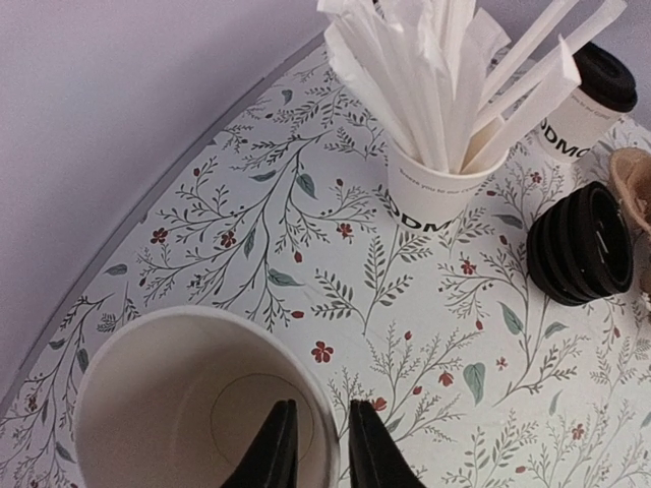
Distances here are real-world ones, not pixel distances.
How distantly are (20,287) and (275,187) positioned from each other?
286 mm

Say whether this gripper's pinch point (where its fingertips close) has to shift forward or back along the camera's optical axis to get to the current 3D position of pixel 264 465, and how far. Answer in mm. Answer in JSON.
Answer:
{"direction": "back", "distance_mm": 33}

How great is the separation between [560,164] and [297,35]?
0.382 m

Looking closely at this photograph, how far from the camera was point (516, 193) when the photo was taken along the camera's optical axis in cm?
30.8

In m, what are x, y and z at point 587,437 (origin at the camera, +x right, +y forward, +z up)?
(0.228, 0.204, -0.171)

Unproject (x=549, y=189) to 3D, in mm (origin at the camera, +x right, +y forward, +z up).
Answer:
(238, 308, 52)

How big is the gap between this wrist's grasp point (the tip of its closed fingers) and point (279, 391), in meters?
0.086

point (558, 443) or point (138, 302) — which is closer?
point (558, 443)

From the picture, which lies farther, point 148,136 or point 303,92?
point 303,92

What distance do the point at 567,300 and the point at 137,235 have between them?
0.402m

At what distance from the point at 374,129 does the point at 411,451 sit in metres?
0.307

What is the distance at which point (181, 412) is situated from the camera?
142mm

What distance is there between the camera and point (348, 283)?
11.21 inches

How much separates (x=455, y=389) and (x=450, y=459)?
5.6cm

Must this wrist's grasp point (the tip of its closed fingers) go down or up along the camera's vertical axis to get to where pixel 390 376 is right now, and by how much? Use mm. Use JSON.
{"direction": "down", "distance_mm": 54}

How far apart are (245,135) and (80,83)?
185 millimetres

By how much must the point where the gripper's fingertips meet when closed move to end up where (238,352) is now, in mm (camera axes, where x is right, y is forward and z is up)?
(-36, 46, 4)

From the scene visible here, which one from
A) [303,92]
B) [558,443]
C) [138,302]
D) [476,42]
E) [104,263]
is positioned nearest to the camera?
[476,42]

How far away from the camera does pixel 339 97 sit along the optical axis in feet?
1.246

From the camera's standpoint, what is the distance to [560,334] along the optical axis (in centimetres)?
24.7

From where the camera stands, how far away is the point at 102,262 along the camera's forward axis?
313mm

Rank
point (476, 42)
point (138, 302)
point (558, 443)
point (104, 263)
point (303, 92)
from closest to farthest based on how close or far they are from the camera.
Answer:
point (476, 42), point (558, 443), point (138, 302), point (104, 263), point (303, 92)

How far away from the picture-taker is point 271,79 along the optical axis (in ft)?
1.341

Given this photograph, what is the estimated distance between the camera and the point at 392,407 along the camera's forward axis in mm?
239

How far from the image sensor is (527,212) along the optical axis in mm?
299

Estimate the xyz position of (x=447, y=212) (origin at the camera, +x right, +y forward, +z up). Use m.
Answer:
(0.093, 0.248, 0.020)
